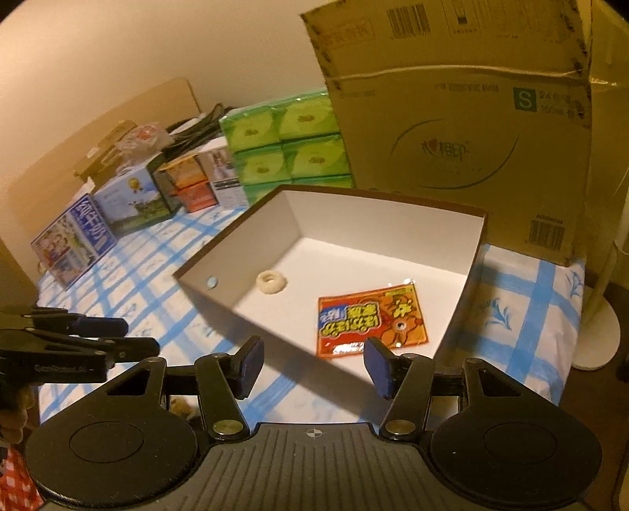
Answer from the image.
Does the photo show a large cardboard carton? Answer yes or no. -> yes
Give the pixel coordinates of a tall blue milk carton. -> no tall blue milk carton in this image
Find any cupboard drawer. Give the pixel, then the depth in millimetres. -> not in frame
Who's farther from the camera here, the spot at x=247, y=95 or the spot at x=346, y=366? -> the spot at x=247, y=95
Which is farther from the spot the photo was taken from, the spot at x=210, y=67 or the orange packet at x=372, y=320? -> the spot at x=210, y=67
